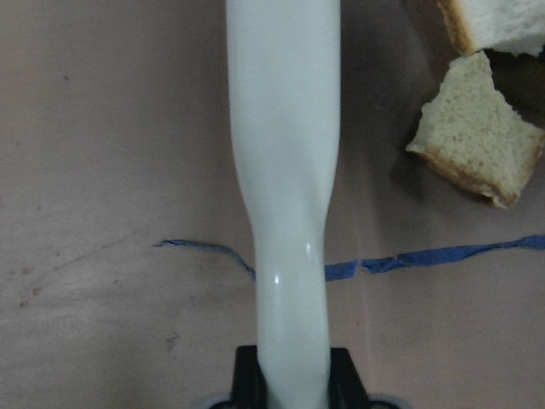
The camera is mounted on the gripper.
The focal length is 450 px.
Prompt: I need the actual distance from the spot at (59,368) to the spot at (332,227), not the on-screen one. Don't use digits.
Response: Twenty centimetres.

Prompt: From the viewpoint of this shot, is the spot at (2,376) under 70 centimetres away?
Response: Yes.

Prompt: How far does the spot at (24,243) lie from the point of view of this shot? Don't use digits.
Response: Twenty-seven centimetres.

Prompt: Depth of the spot at (157,99) from the viewer? Don't use digits.
Response: Twenty-seven centimetres.

Prompt: What is the depth value of the spot at (112,249)? Don't use digits.
Response: Twenty-seven centimetres.

Prompt: What is the depth value of the spot at (332,227)? Don't use digits.
Response: Twenty-eight centimetres.

Prompt: How far away does the spot at (59,368) sit from the point where this was shot? Don't use digits.
Response: Twenty-eight centimetres.

Prompt: I want to know how far the spot at (125,19) is from the camera. Don't use digits.
Response: Twenty-six centimetres.

